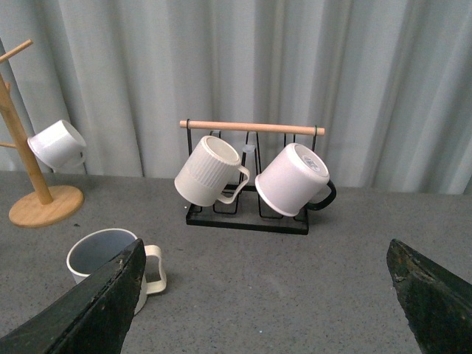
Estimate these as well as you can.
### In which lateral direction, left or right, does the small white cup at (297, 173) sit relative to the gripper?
Right

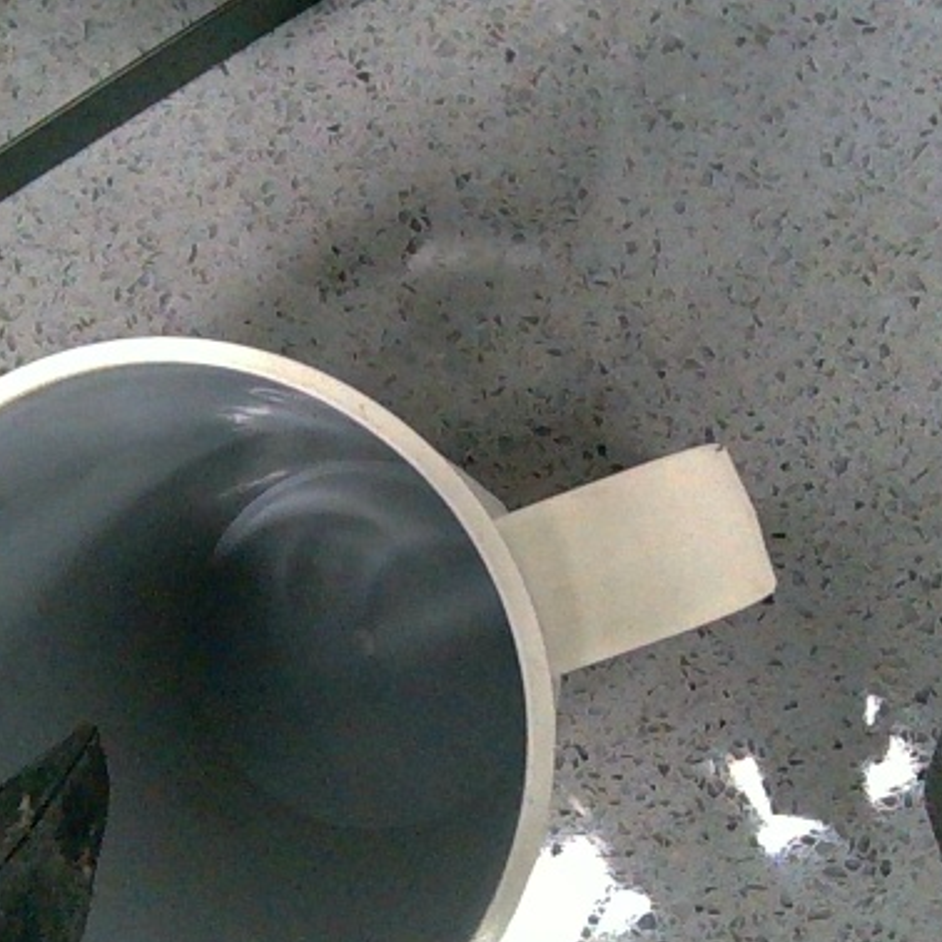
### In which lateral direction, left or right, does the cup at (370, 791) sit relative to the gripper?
Left

